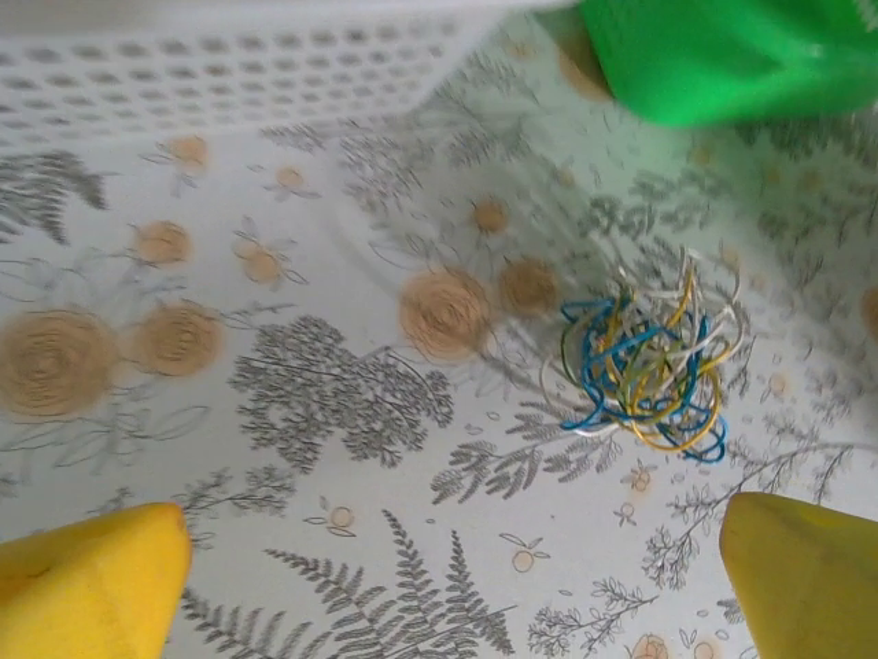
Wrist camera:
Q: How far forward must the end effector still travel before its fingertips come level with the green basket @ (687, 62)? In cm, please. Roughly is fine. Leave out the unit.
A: 19
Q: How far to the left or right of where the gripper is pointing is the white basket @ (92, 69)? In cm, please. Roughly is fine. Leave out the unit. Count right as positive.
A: -10
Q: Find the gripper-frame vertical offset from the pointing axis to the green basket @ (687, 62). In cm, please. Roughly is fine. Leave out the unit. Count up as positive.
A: 8
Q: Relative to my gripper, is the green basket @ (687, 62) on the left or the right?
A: right
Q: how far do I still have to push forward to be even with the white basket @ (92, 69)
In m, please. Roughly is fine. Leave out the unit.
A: 0.09
